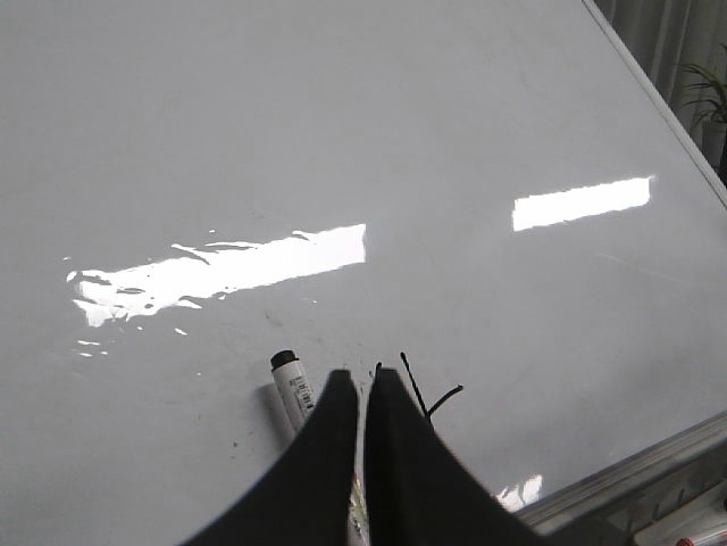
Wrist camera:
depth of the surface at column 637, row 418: 39.9 cm
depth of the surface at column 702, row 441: 41.6 cm
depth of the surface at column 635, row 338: 43.5 cm
